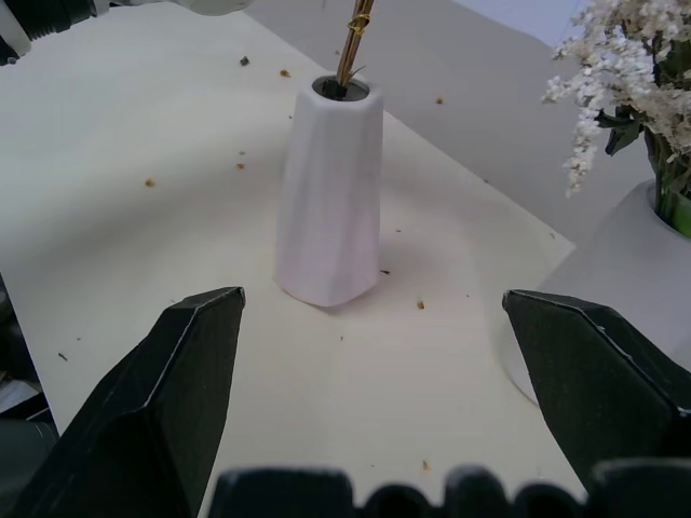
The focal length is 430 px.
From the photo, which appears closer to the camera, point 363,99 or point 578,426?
point 578,426

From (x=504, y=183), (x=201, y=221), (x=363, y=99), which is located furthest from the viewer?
(x=504, y=183)

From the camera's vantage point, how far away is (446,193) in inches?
16.56

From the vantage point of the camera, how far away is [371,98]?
0.723 ft

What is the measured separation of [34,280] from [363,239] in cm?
22.8

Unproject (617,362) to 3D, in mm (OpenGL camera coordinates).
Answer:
(43, -16, -66)

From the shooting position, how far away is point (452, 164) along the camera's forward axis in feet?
1.496

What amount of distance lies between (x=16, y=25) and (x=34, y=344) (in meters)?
0.181

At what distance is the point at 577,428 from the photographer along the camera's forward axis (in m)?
0.076

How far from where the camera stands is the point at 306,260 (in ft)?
0.897

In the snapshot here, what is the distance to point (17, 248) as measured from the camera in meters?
0.307

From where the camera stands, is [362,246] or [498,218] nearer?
[362,246]

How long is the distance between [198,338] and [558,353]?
0.218 feet

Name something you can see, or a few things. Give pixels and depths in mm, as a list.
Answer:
- cone vase [329, 200]: 243 mm

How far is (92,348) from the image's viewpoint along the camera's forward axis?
0.265 meters

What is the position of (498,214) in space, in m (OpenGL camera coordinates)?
(0.153, 0.043, -0.411)

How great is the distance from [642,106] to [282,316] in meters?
0.230

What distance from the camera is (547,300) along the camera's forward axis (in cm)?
8.7
